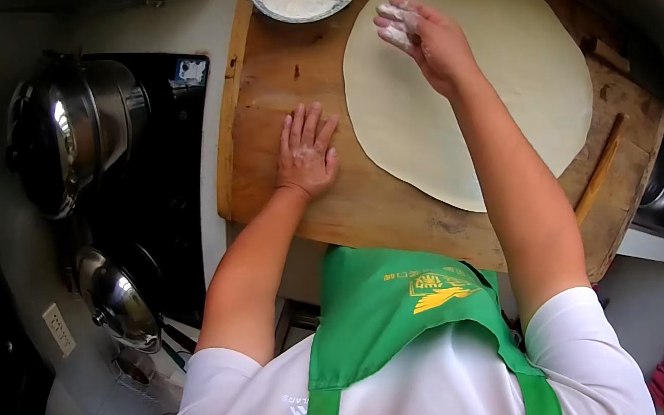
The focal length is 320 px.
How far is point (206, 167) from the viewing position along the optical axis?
2.156ft

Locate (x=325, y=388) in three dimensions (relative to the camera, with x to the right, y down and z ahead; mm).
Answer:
(-9, 154, 235)

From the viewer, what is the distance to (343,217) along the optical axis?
0.595 metres

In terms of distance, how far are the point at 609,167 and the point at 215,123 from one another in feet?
2.751

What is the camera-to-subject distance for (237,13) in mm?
465

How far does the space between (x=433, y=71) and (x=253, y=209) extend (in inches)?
17.61

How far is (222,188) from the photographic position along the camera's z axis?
0.622 m

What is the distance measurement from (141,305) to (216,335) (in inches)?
18.38

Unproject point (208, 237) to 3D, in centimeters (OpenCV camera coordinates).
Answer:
(-30.5, 7.6, 73.3)

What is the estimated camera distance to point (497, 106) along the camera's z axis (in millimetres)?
311

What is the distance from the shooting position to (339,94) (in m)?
0.507

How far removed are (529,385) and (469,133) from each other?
28.3cm

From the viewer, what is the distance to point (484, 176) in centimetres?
34.3

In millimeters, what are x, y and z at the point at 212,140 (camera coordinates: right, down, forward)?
(-259, -139, 633)

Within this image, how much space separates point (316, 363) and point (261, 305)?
121 millimetres

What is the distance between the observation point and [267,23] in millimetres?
468

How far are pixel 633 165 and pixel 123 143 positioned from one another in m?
1.085

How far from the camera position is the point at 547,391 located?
0.170 metres
